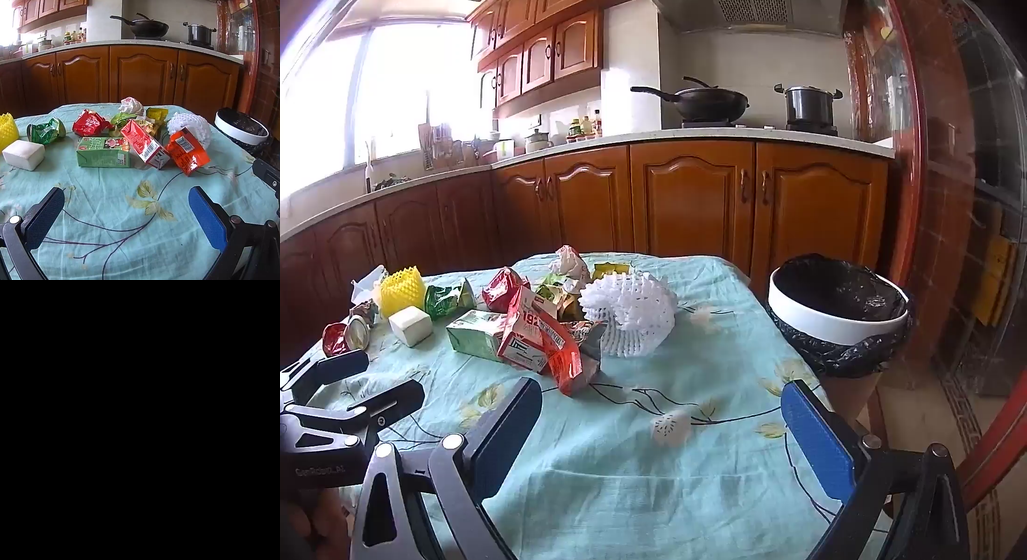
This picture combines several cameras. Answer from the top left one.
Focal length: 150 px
Find the depth of the white foam block near [24, 155]. [mm]
195 millimetres
Find the depth of the green crumpled wrapper near [47, 130]. [mm]
283 millimetres
Find the depth of the red crumpled packet near [89, 123]. [mm]
313 millimetres
